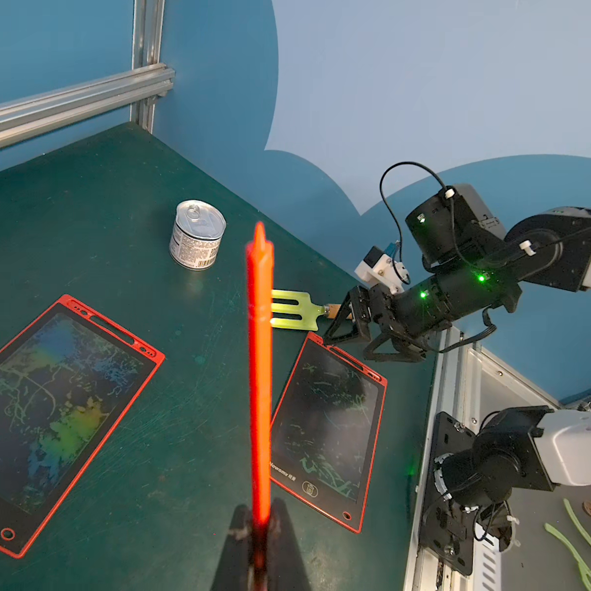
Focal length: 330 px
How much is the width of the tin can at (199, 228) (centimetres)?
6.8 cm
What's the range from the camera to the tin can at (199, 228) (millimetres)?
459 mm
